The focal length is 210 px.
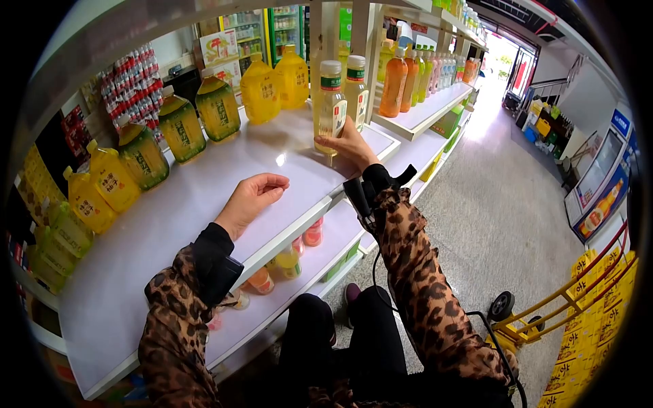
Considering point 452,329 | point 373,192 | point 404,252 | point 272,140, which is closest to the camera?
point 452,329

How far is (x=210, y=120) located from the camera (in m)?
0.42

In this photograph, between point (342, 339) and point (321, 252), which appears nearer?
point (321, 252)

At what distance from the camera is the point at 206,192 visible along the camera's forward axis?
0.38 m

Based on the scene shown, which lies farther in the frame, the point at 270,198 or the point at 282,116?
the point at 282,116

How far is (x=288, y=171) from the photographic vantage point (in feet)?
1.39

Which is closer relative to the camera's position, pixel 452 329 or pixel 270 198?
pixel 452 329

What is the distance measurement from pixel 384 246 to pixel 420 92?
2.130 ft

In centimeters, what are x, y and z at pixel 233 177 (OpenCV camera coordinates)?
(-19.6, -5.2, 40.6)

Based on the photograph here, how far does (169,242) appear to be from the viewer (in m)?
0.33

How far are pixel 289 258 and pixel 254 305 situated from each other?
211 mm

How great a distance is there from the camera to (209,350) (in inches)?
17.80

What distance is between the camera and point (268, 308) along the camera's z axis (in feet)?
1.90

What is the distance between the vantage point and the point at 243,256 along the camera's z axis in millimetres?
306

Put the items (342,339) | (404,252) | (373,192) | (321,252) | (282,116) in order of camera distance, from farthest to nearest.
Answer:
(342,339) → (321,252) → (282,116) → (373,192) → (404,252)

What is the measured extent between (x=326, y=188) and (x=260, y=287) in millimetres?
366

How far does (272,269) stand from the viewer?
62.6cm

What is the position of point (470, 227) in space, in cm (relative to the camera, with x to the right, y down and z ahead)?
(108.4, 18.9, 130.5)

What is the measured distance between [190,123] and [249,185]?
0.857 ft

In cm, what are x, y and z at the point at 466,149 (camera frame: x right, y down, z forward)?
(155.9, -60.3, 191.3)

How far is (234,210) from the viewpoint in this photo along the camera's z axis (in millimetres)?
285

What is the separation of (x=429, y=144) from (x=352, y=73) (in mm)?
988

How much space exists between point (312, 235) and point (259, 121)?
0.39 m
